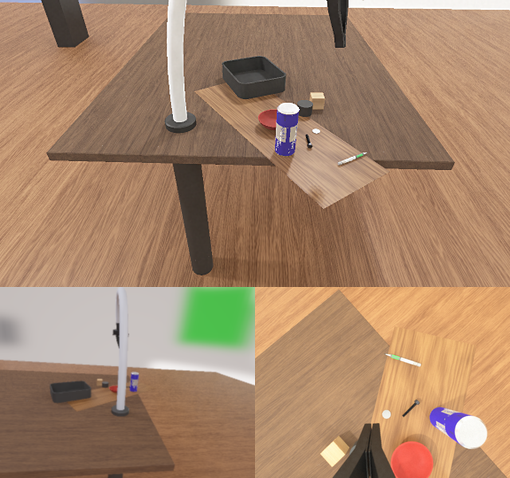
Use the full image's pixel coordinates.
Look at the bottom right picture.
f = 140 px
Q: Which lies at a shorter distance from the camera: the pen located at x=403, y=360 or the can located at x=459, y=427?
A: The can
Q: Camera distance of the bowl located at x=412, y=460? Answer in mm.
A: 348 mm
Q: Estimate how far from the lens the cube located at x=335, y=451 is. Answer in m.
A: 0.32 m
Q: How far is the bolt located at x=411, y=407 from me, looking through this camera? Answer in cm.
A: 35 cm
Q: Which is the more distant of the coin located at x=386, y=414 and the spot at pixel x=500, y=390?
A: The spot at pixel x=500, y=390
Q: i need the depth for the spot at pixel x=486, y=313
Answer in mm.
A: 1116 mm
